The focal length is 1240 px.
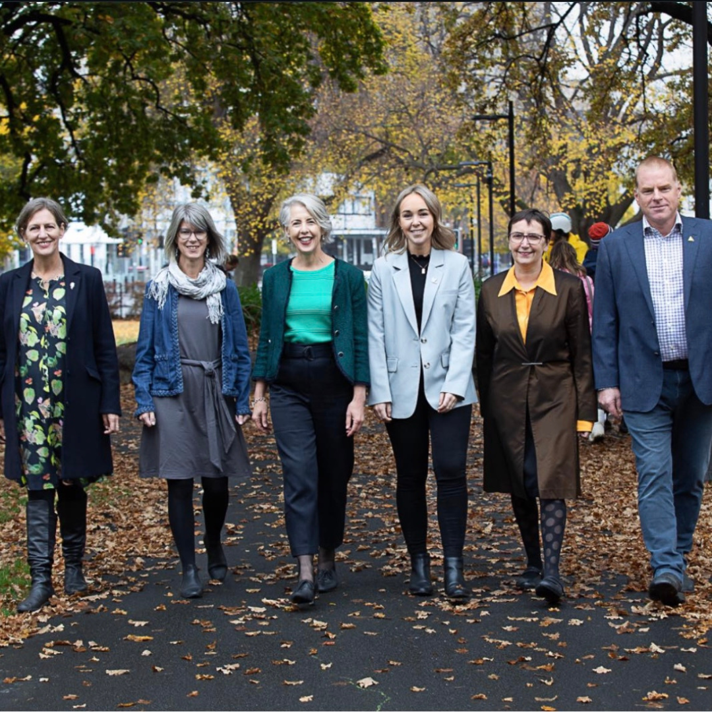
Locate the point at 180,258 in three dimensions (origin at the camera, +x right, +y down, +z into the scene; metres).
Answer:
(-0.99, -0.55, 7.04)

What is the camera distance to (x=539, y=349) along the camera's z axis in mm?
6512

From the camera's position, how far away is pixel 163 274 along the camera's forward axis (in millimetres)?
6938

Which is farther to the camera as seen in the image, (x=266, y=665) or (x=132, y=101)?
(x=132, y=101)

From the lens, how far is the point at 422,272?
669 centimetres

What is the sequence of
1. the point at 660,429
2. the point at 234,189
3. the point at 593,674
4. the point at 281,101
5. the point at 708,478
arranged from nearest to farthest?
the point at 593,674, the point at 660,429, the point at 708,478, the point at 281,101, the point at 234,189

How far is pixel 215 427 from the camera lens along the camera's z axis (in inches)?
271

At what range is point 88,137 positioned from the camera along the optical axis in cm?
2016

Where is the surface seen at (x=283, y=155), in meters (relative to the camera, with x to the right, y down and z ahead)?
(-1.09, -3.04, 18.80)

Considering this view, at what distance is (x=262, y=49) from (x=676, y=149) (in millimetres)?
6228

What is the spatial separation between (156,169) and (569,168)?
39.8 ft

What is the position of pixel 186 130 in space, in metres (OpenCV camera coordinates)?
(-2.78, -3.70, 20.34)

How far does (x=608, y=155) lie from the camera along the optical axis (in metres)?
32.5

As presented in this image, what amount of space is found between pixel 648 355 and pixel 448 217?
61075 millimetres

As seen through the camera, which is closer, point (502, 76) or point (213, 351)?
point (213, 351)

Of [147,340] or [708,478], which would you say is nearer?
[147,340]

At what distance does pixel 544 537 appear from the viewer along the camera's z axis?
6434 millimetres

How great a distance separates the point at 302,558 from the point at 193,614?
633mm

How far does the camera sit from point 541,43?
1001 inches

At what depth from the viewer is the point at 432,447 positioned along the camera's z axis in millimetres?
6332

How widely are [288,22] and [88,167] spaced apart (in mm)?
4139

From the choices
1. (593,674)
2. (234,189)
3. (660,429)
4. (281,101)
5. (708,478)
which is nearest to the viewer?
(593,674)

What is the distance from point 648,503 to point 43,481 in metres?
3.23
